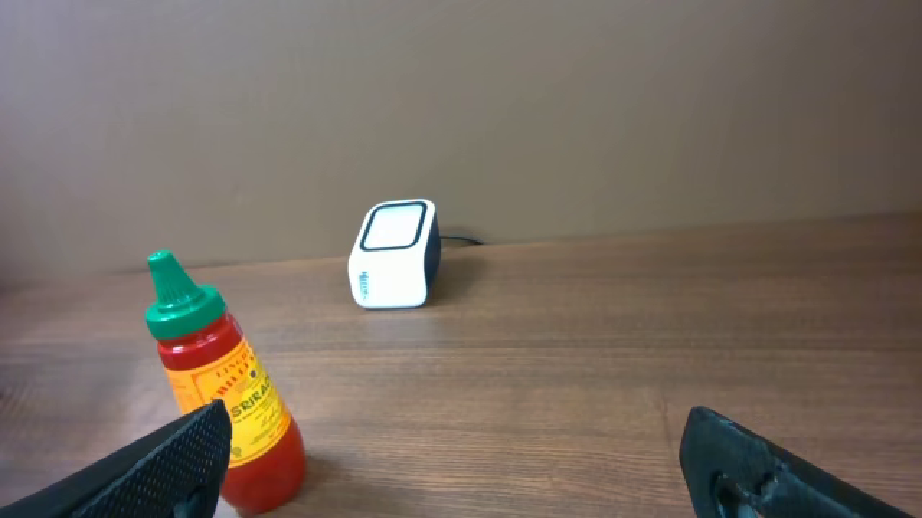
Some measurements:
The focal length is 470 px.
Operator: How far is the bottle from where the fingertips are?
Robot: 0.220m.
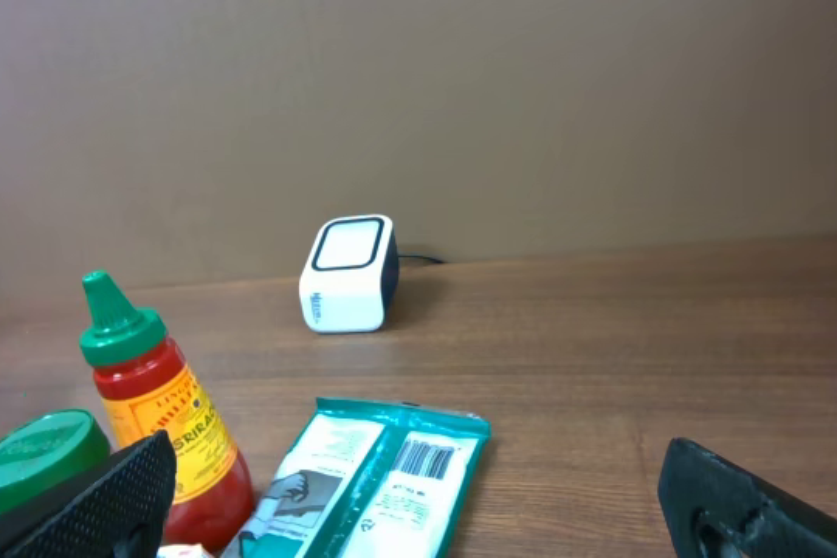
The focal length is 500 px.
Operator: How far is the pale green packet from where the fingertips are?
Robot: 0.229m.
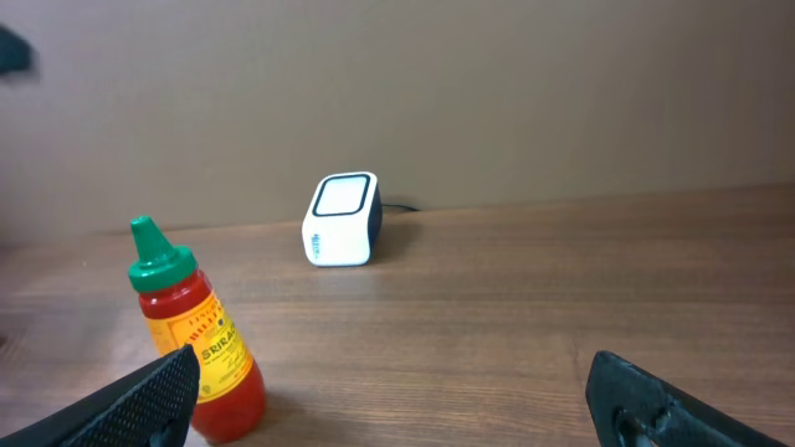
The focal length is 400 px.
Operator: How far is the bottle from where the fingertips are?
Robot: 0.218m.
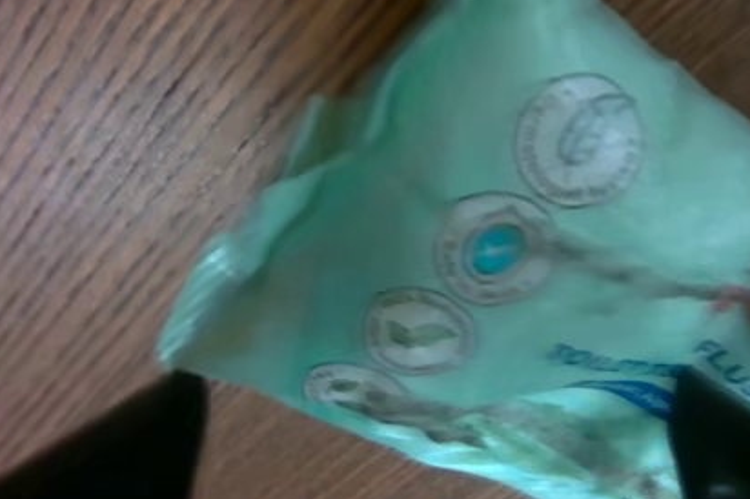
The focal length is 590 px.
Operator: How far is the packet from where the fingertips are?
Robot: 0.032m.
